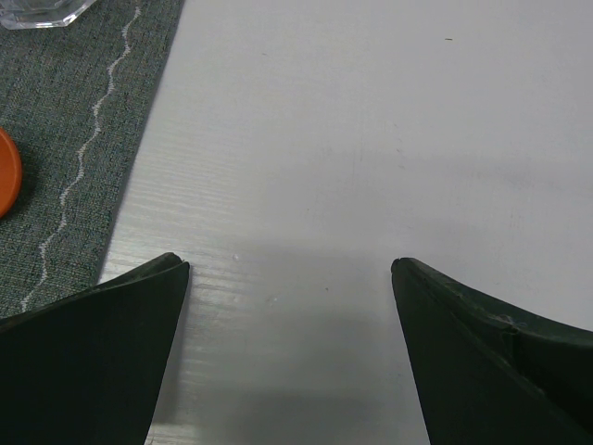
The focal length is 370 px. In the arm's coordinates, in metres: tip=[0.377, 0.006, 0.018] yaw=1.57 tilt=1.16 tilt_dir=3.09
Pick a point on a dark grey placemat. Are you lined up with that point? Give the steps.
Dark grey placemat: at (79, 82)
Spot straight below the gripper: (285, 268)
Error right in the image ≈ -0.099 m
Error up in the image ≈ 0.085 m
Image right, in the arm's axes = (cos(yaw), sin(yaw)) = (cos(1.57), sin(1.57)) = (0.001, 1.000)
Image up, in the arm's axes = (-sin(yaw), cos(yaw)) = (-1.000, 0.001)
Move = error right × image right + error up × image up = -0.099 × (0.001, 1.000) + 0.085 × (-1.000, 0.001) = (-0.085, -0.099) m
New position = tip + move = (0.377, 0.006) + (-0.085, -0.099) = (0.292, -0.093) m
Distance to move = √((-0.085)² + (-0.099)²) = 0.130 m
Lined up (within 0.02 m)? 0.130 ≥ 0.02, so no
